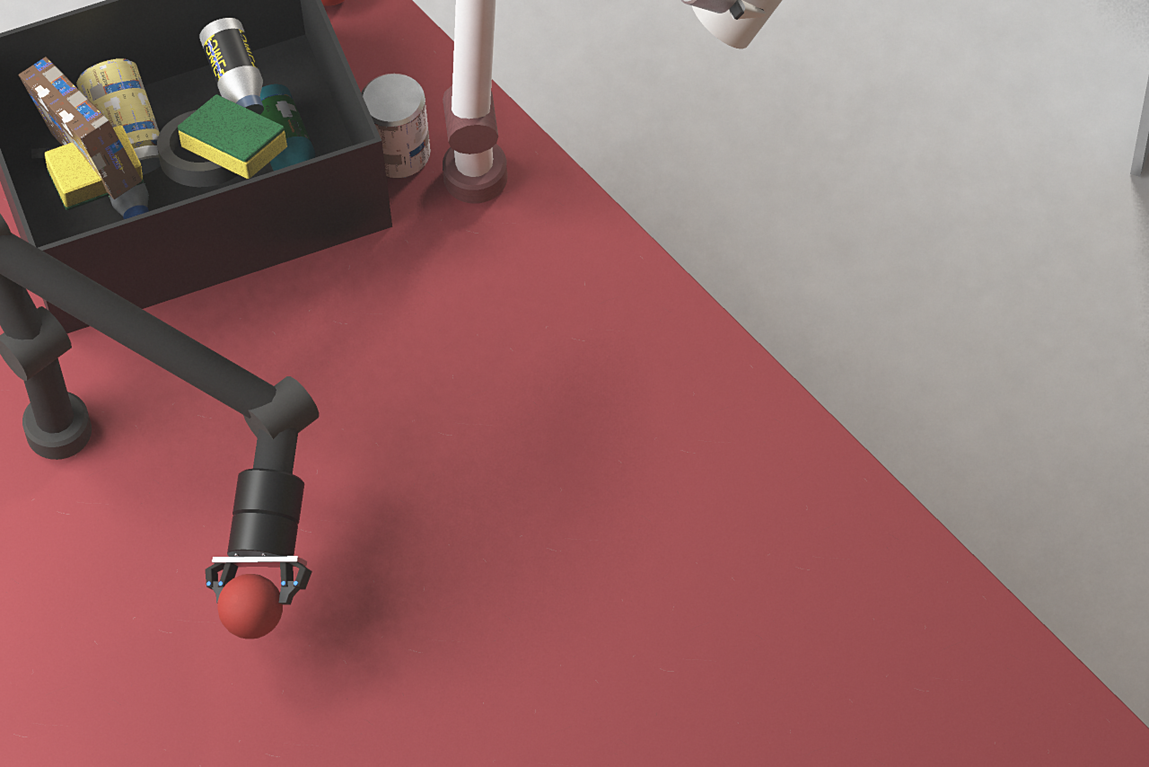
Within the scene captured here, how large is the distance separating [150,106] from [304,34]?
0.833 ft

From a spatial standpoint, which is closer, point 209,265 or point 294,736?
point 294,736

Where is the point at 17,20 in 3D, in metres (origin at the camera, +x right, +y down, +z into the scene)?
(-0.784, -0.511, 5.012)

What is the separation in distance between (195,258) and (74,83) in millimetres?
300

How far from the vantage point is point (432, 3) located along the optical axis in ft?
16.433

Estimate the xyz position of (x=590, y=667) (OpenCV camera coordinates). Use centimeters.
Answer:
(1.7, 30.0, 376.2)

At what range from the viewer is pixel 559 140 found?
16.012 feet

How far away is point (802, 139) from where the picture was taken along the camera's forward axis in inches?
191.76

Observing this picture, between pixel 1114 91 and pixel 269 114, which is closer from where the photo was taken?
pixel 269 114

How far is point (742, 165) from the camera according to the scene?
485.1 cm

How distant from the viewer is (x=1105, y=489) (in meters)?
4.574

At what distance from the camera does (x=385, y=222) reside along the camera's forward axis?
404.7 cm

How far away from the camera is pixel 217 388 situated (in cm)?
373.5

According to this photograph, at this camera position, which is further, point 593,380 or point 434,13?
point 434,13

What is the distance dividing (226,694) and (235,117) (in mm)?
657

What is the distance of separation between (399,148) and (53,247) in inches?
16.84

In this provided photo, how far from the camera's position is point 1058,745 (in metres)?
3.701
